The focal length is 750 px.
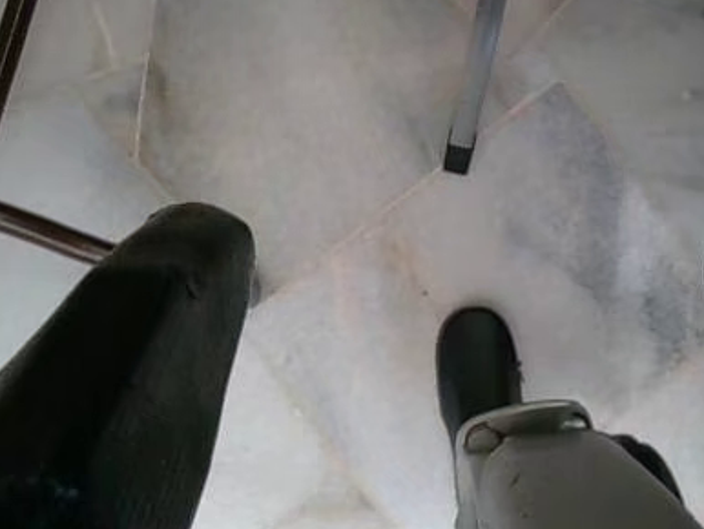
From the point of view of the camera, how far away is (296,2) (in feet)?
2.103

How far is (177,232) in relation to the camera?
90mm

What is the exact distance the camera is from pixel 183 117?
65.8cm

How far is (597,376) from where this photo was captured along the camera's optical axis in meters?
0.630

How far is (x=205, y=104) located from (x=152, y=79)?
5.2cm

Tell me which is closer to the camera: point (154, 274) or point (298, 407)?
point (154, 274)

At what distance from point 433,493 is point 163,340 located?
615 mm

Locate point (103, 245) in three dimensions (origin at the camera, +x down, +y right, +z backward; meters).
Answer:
(-0.015, -0.182, -0.576)

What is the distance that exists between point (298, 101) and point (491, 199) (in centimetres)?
18.8

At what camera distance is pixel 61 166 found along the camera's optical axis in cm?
67.2

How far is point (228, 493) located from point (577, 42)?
49.1cm

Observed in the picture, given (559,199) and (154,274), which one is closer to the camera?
(154,274)

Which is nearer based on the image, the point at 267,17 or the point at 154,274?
the point at 154,274

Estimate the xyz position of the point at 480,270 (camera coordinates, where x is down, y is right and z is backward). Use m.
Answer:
(0.005, 0.111, -0.635)

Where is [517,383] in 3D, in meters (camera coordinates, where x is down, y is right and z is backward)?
(0.099, 0.138, -0.617)

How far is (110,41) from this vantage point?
0.661m

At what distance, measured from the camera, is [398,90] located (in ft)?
2.080

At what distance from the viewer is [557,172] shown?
623mm

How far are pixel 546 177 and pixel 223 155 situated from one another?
0.280m

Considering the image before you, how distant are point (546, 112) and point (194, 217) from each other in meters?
0.572

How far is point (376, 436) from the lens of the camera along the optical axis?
2.145 ft
